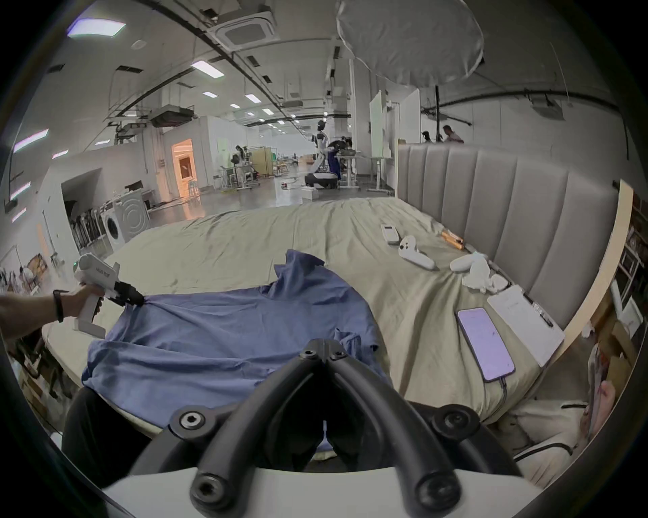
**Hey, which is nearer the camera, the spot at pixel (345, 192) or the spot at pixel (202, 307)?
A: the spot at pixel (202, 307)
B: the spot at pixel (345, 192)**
A

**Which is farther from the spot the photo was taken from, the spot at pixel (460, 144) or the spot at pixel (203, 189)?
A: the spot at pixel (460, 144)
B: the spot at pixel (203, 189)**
B

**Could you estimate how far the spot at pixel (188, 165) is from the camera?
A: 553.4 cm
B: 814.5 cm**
A

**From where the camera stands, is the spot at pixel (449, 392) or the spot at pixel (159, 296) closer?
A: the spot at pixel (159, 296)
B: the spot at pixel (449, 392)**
B

